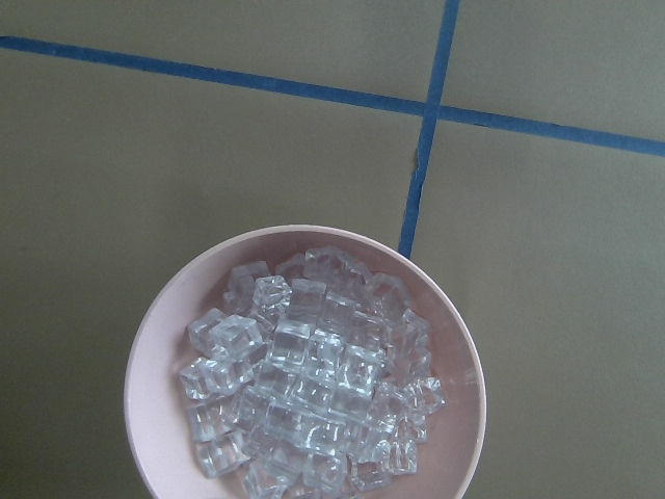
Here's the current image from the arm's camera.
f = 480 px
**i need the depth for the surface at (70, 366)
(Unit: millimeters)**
~378 mm

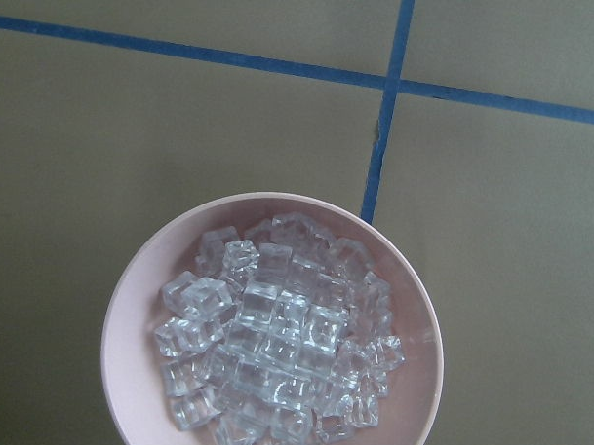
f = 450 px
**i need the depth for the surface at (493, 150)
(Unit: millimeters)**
~345 mm

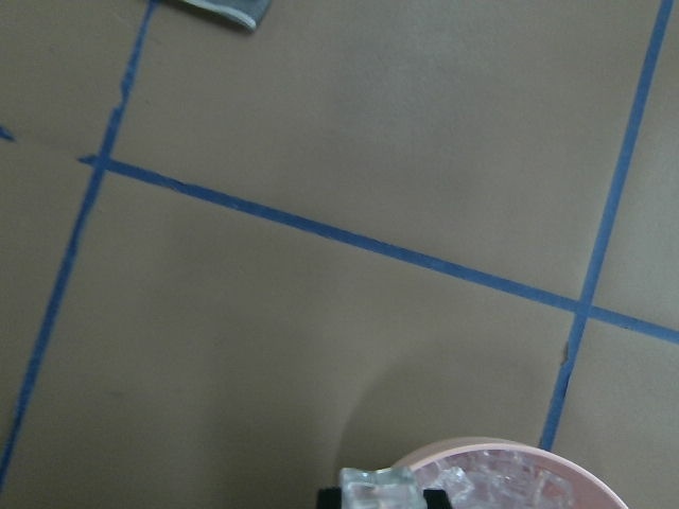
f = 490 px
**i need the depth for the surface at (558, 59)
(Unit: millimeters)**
~404 mm

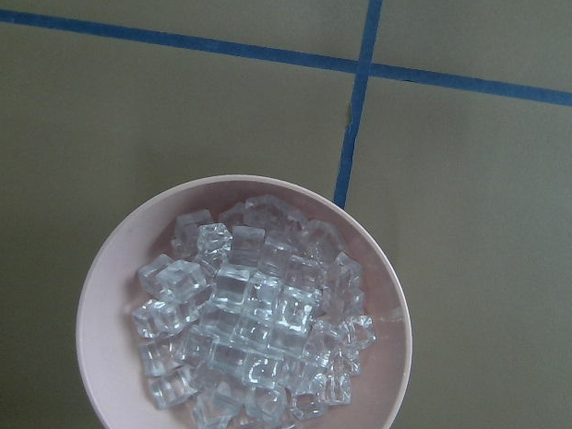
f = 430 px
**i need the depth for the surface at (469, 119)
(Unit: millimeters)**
~331 mm

